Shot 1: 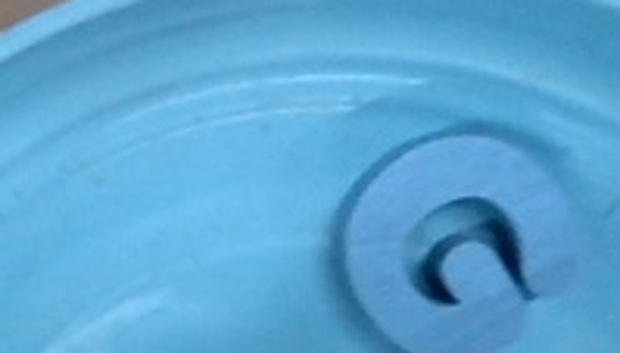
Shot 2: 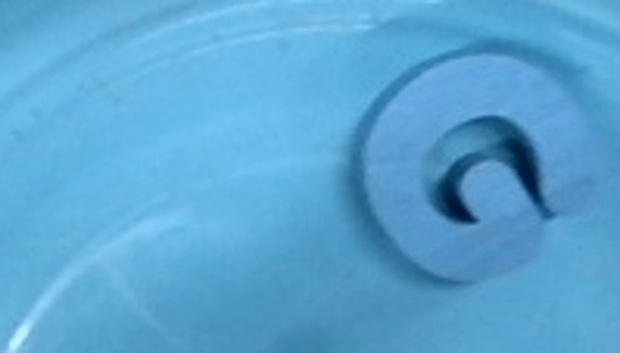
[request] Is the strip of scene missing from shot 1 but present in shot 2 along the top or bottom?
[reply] bottom
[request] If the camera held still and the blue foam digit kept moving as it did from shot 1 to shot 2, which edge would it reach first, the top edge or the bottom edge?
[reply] the top edge
